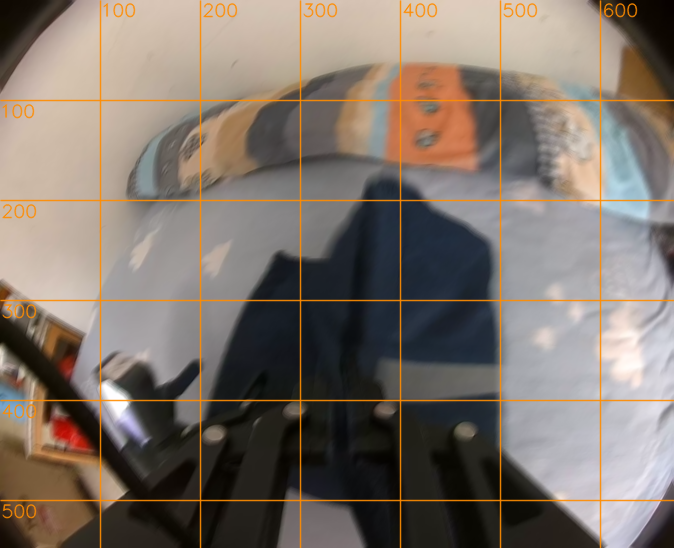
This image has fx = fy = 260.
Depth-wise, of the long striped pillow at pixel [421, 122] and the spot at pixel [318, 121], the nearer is the long striped pillow at pixel [421, 122].
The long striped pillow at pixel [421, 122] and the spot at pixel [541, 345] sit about 43.2 centimeters from each other.
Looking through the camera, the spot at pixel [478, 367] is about 26.5 centimeters away.
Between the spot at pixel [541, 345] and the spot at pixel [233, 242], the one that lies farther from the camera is the spot at pixel [233, 242].
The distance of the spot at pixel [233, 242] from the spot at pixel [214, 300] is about 14.5 centimeters.
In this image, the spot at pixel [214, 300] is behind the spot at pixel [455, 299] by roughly 19.9 centimeters.
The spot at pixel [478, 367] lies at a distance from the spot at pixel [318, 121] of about 53.7 centimeters.
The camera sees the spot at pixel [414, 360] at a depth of 27.5 centimeters.
